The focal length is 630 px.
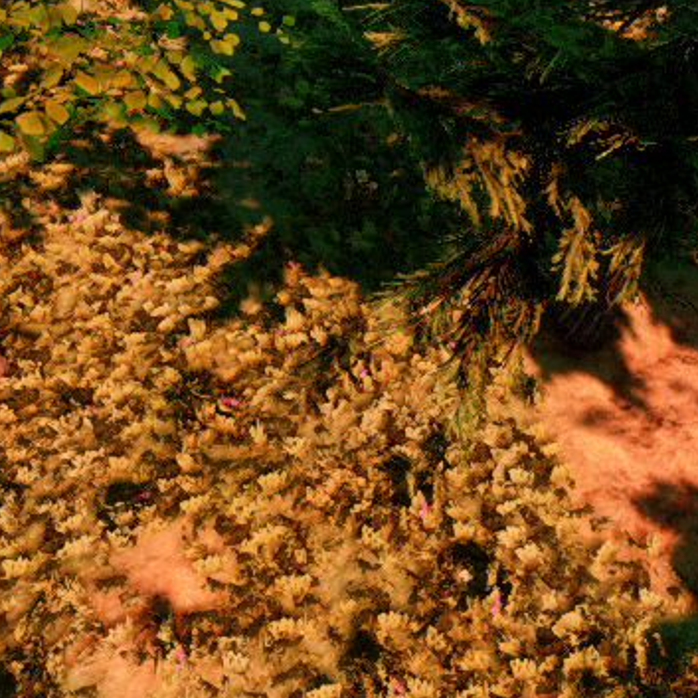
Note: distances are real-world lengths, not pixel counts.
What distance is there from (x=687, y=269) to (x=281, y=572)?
6457 millimetres

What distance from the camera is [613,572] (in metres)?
6.23

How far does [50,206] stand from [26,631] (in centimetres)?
559

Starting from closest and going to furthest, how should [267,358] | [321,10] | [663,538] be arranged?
[321,10] < [663,538] < [267,358]

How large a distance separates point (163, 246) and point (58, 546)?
4.05m

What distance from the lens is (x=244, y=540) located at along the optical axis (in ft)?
21.8

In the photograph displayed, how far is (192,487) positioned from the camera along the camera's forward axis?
6988 millimetres

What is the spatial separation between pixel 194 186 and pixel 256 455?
178 inches

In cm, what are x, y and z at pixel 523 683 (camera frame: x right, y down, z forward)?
(157, 289, 587)

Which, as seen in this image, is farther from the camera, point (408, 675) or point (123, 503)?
point (123, 503)

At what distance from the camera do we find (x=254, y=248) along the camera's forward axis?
353 inches

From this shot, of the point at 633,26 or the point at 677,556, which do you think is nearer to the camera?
the point at 677,556

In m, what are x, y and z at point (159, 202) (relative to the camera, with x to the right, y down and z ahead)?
(-2.70, -2.17, 9.35)

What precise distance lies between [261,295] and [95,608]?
384 cm

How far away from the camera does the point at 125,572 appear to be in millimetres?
6630

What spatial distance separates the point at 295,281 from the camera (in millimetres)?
8593

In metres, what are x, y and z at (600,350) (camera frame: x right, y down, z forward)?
(3.11, 0.01, 7.56)

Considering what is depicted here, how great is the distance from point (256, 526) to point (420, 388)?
7.35ft

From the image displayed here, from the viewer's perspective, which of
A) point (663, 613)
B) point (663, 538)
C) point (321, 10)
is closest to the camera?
point (321, 10)

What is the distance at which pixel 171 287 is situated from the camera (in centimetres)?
868

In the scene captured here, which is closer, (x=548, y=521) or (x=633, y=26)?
(x=548, y=521)

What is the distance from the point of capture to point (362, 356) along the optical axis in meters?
7.64

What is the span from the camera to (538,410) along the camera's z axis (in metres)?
7.07
